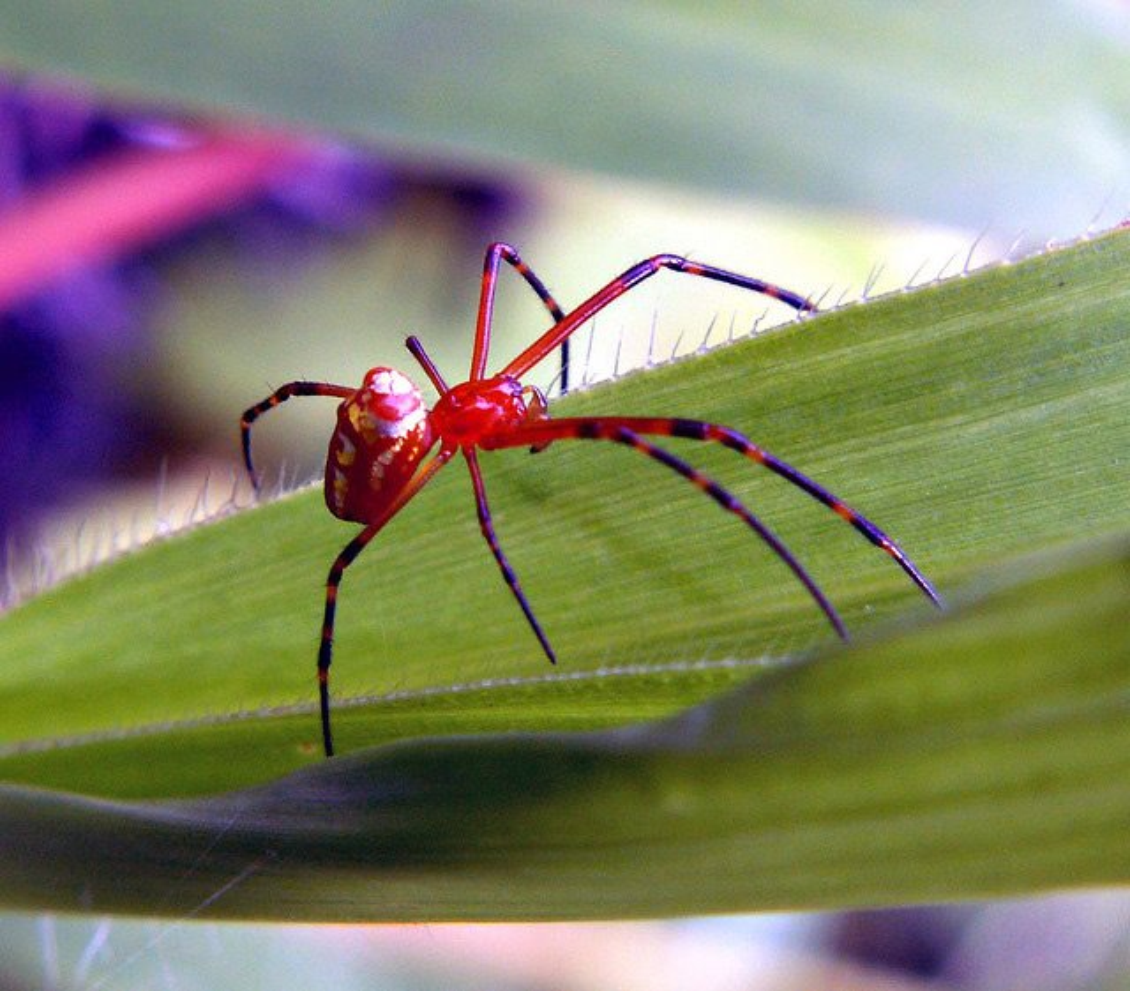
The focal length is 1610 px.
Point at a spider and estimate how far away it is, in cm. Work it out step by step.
Pixel: (516, 417)
Endpoints: (246, 449), (866, 518)
Span in the image = sqrt((866 - 246)^2 + (518 - 449)^2) = 624 px
Physical span ≈ 2.7 cm
Distance from the camera = focal length * physical span / span in the image = 1610 * 2.7 / 624 = 7.0 cm
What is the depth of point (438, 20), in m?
0.065
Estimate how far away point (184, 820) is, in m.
0.046
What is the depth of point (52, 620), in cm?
5.6
